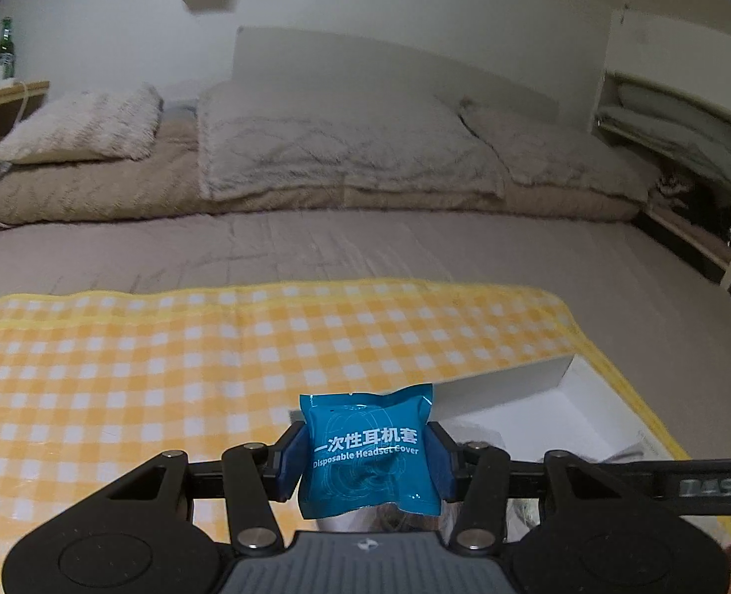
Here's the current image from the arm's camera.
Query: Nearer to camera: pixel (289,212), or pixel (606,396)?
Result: pixel (606,396)
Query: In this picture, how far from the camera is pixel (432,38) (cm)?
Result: 94.4
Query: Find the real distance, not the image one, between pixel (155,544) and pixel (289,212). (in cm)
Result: 69.5
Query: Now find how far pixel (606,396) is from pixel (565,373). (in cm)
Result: 5.7
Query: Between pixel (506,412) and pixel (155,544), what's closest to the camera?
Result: pixel (155,544)
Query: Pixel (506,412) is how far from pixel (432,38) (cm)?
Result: 111.8
